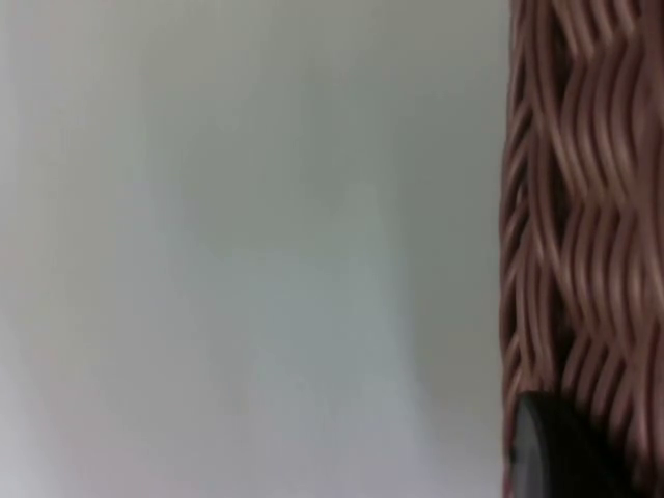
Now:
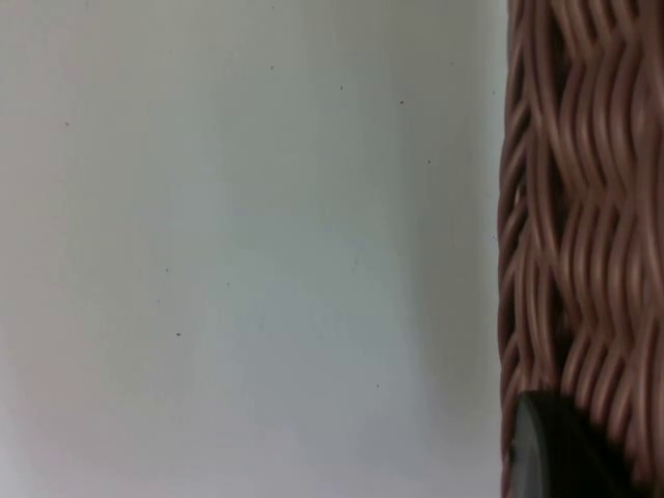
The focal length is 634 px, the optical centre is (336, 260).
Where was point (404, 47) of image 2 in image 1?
hidden
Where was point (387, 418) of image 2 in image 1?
out of view
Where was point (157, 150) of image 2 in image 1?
out of view
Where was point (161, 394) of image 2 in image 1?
out of view
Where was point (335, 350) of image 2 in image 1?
out of view
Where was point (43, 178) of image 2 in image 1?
out of view
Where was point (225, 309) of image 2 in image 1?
out of view
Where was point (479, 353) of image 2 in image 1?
out of view
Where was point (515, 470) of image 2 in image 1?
on the gripper
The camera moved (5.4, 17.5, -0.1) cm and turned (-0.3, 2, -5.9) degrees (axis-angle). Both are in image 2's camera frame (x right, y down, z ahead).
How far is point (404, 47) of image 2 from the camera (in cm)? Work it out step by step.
Same point in image 1: hidden, so can't triangulate
Depth by eye ≈ 28.8 cm
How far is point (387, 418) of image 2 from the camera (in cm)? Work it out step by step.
Same point in image 1: out of view, so can't triangulate
Depth by eye ≈ 30.0 cm
